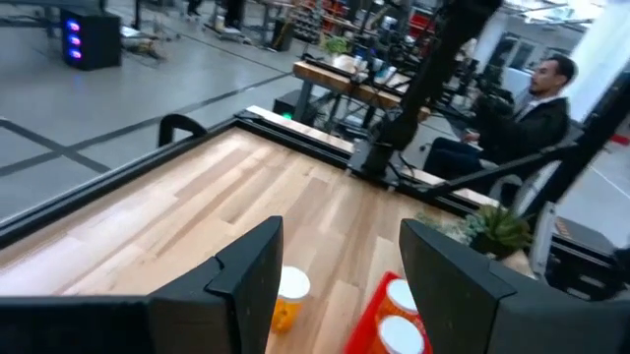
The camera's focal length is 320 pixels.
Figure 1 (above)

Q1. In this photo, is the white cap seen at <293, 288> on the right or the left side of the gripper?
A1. left

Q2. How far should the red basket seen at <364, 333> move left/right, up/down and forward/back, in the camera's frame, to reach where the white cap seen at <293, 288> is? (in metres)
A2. 0.079 left, 0.059 up and 0.019 back

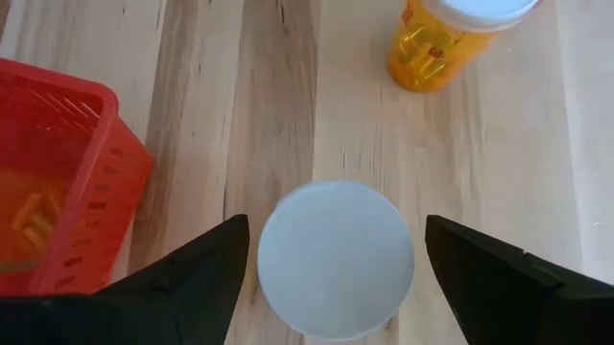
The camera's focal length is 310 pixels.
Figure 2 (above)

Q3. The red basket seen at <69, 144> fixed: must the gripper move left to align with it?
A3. yes

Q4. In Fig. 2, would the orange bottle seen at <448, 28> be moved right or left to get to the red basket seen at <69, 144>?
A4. left

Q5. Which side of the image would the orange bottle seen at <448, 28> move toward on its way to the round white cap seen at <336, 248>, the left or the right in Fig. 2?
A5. left

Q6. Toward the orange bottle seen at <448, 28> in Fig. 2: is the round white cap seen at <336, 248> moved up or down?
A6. up

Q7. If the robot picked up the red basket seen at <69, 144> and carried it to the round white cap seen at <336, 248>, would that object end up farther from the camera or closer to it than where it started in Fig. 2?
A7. closer

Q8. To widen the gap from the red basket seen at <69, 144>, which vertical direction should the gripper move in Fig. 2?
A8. down

